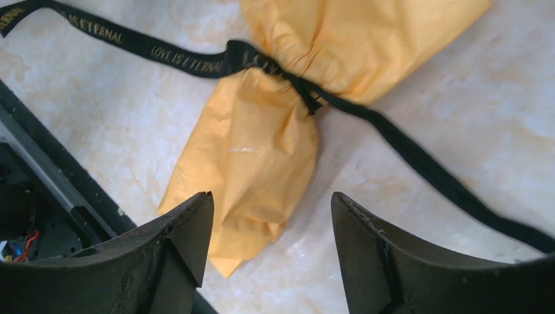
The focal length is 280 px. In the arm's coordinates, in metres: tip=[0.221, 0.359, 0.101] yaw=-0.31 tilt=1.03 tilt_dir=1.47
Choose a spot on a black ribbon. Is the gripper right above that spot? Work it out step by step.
Black ribbon: pixel (241, 57)
Where the gripper would land: (299, 197)
Error right in the picture ≈ -0.029 m
Error up in the picture ≈ 0.093 m
Picture right, in the arm's axes = (cos(yaw), sin(yaw)) = (cos(-0.31), sin(-0.31)) = (0.952, -0.305)
Picture up, in the arm's axes = (-sin(yaw), cos(yaw)) = (0.305, 0.952)
Move = error right × picture right + error up × picture up = -0.029 × (0.952, -0.305) + 0.093 × (0.305, 0.952) = (0.001, 0.097) m
Target = tip + move = (0.221, 0.359) + (0.001, 0.097) = (0.222, 0.456) m
Distance to move = √(0.001² + 0.097²) = 0.097 m
Lined up (within 0.02 m)? 0.097 ≥ 0.02, so no
